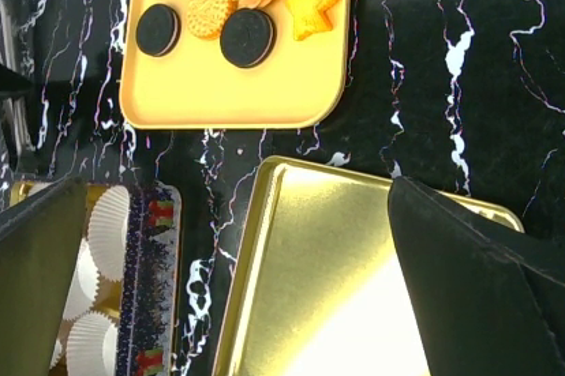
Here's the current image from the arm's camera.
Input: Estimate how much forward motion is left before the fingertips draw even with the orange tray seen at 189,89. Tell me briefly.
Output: Something like 22.5 centimetres.
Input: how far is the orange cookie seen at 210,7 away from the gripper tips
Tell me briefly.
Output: 30.1 centimetres.
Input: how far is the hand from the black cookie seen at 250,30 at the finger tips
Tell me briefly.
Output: Close to 26.7 centimetres.
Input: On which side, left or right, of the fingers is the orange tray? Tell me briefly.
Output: It's left for the orange tray.
